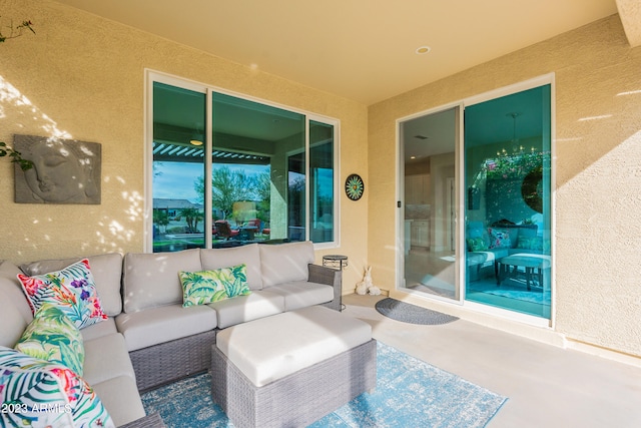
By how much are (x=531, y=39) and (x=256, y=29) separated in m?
2.85

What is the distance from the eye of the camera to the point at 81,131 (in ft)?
8.75

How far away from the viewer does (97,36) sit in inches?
108

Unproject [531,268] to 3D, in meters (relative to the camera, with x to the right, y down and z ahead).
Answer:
(2.34, 0.60, 3.27)

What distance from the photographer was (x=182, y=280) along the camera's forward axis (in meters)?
2.60

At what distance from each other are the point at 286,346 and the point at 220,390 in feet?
1.78

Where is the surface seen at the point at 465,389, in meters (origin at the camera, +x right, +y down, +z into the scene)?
(1.06, 1.28, 2.15)

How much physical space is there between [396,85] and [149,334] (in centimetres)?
415

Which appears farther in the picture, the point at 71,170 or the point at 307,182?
the point at 307,182

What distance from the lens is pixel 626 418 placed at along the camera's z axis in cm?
189

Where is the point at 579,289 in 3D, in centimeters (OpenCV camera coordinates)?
(251, 73, 286)

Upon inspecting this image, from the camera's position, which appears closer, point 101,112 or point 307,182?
point 101,112

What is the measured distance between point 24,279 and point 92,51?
2.11 meters

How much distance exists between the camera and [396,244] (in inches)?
182

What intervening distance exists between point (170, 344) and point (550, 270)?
3649mm

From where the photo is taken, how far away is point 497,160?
11.7 feet

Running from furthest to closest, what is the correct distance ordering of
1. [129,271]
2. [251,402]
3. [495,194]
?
[495,194] → [129,271] → [251,402]

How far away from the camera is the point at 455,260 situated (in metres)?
3.89

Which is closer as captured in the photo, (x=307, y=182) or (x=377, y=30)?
(x=377, y=30)

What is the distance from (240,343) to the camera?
5.95ft

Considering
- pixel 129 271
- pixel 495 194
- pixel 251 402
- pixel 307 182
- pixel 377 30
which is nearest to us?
pixel 251 402

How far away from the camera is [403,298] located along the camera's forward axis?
442cm

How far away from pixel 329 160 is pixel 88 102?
302cm
